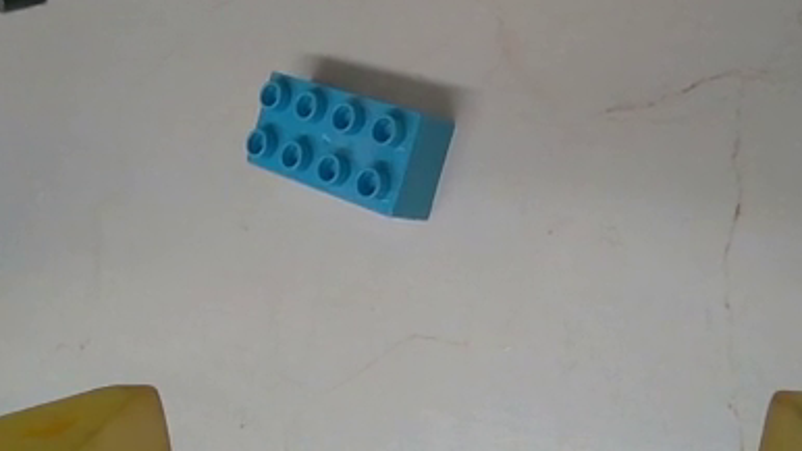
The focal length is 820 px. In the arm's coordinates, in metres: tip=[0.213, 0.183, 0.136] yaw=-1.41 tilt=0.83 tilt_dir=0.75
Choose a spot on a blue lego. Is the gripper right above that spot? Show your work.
Blue lego: pixel (370, 152)
Going straight down, the gripper lands at: (729, 362)
Error right in the picture: about -0.096 m
Error up in the picture: about 0.057 m
Picture right, in the arm's axes = (cos(yaw), sin(yaw)) = (cos(-1.41), sin(-1.41)) = (0.160, -0.987)
Picture up, in the arm's axes = (-sin(yaw), cos(yaw)) = (0.987, 0.160)
Move = error right * picture right + error up * picture up = -0.096 * (0.160, -0.987) + 0.057 * (0.987, 0.160) = (0.041, 0.104) m
Target = tip + move = (0.213, 0.183) + (0.041, 0.104) = (0.254, 0.287) m
Length of the move = sqrt(0.041^2 + 0.104^2) = 0.112 m
Lined up (within 0.02 m)? 0.112 >= 0.02, so no
